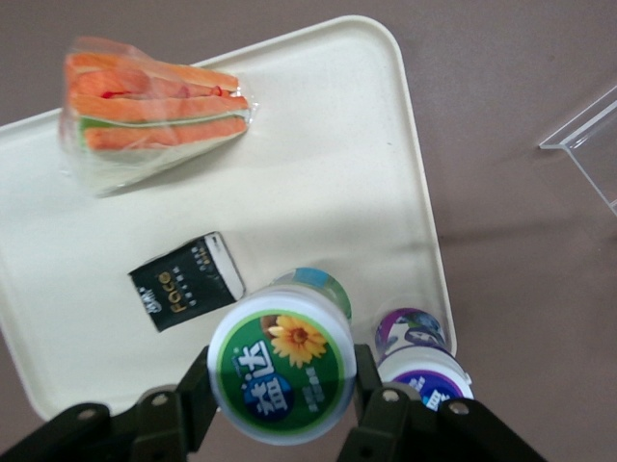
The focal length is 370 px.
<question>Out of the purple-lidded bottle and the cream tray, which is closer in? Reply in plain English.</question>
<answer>Pretty sure it's the purple-lidded bottle.</answer>
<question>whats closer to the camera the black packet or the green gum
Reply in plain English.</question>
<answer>That's the green gum.</answer>
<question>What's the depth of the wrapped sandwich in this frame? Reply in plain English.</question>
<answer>About 8.1 inches from the camera.</answer>
